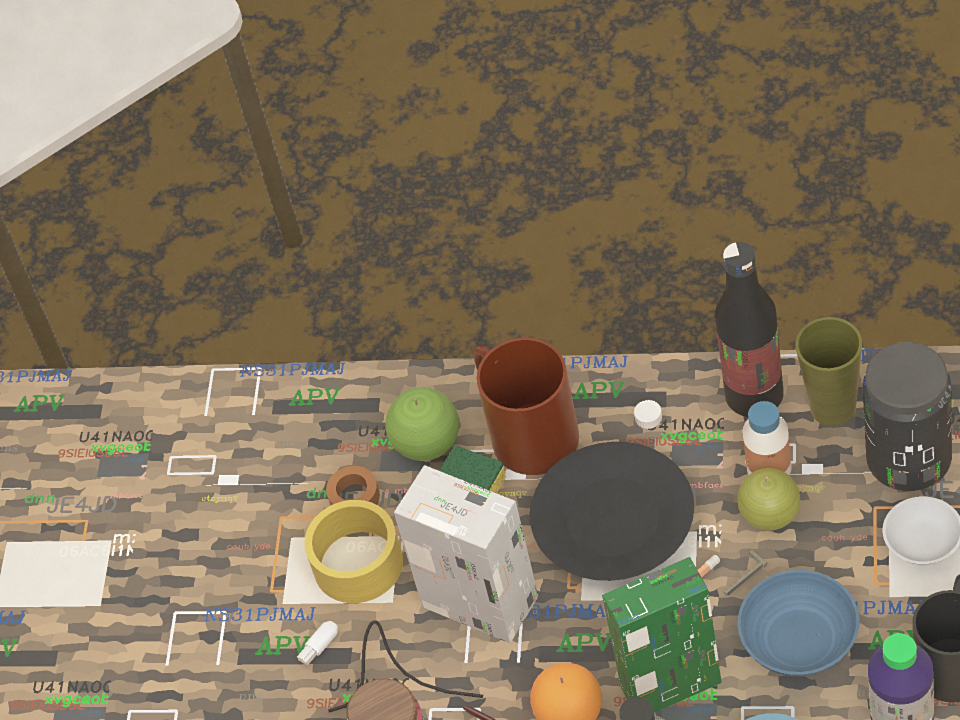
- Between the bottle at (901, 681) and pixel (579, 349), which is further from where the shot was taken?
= pixel (579, 349)
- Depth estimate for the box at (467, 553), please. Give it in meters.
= 2.63
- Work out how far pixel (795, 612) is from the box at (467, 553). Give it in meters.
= 0.33
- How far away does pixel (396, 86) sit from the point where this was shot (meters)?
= 4.09
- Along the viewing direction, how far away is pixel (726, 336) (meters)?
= 2.76
